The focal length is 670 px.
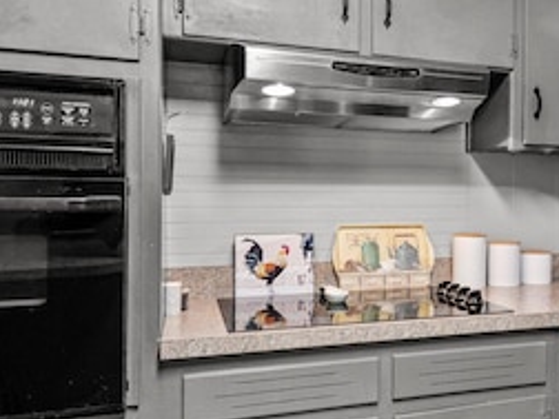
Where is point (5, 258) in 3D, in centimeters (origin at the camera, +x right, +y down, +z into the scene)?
(-59, 11, 169)

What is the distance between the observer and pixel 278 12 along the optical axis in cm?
216

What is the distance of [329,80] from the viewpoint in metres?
2.14

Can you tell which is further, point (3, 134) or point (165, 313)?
point (165, 313)

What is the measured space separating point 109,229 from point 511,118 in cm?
142

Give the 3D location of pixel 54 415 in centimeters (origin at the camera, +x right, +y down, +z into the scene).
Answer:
(-49, 47, 170)

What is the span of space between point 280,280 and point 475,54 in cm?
105

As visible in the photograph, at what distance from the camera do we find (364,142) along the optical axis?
8.50ft

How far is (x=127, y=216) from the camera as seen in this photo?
1.73 metres

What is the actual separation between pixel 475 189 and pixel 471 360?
37.7 inches

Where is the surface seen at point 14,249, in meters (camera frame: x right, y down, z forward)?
(-0.57, 0.09, 1.69)

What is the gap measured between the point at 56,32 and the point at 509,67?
4.78 feet

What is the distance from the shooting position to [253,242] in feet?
7.96

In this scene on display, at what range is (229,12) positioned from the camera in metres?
2.14

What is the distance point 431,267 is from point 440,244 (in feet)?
0.48

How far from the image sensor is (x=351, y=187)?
2577 mm

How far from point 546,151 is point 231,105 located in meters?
1.19

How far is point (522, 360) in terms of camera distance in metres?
1.92

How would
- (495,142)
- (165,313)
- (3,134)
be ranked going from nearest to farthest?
(3,134) → (165,313) → (495,142)

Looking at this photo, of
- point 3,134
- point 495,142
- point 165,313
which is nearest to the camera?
point 3,134

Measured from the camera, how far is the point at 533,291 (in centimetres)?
240

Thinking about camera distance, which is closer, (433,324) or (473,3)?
(433,324)
